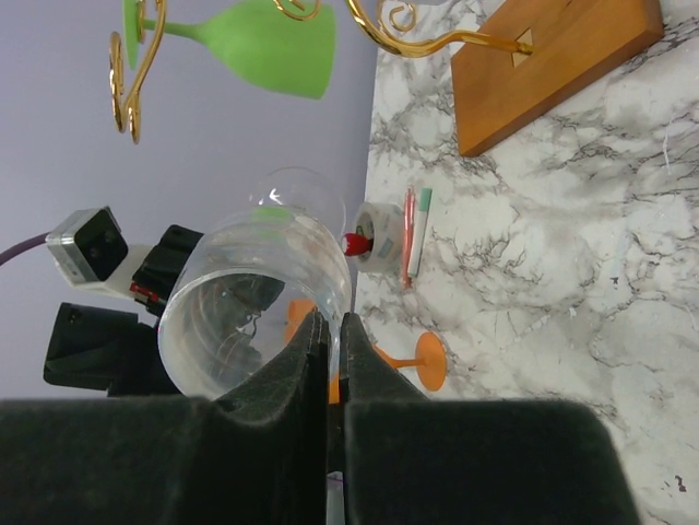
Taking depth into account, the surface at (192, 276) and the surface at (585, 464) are 0.133 meters apart.
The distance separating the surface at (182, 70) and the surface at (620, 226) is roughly 0.668 meters.
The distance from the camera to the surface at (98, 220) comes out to 0.306 meters.
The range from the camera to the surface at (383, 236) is 0.623 meters.
